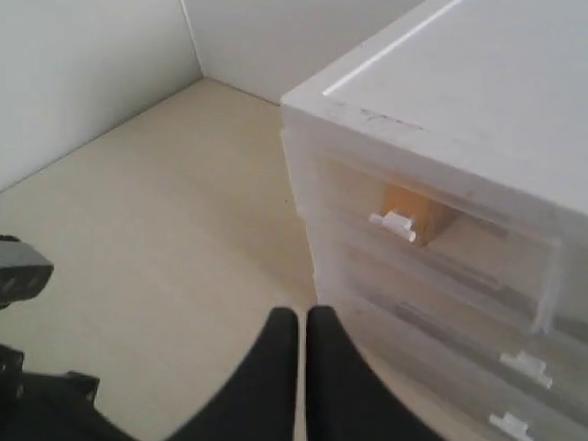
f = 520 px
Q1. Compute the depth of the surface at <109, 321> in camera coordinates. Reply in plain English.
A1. It's about 51.3 cm away.

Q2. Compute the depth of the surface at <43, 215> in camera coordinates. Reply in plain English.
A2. It's about 65.7 cm away.

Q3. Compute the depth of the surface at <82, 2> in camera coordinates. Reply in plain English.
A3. It's about 68.6 cm away.

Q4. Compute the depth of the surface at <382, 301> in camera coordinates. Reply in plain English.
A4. It's about 39.0 cm away.

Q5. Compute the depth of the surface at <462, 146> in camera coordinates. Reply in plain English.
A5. It's about 24.6 cm away.

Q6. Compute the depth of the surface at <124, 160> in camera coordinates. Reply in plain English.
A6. It's about 72.1 cm away.

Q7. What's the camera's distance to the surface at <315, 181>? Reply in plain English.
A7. About 33.6 cm from the camera.

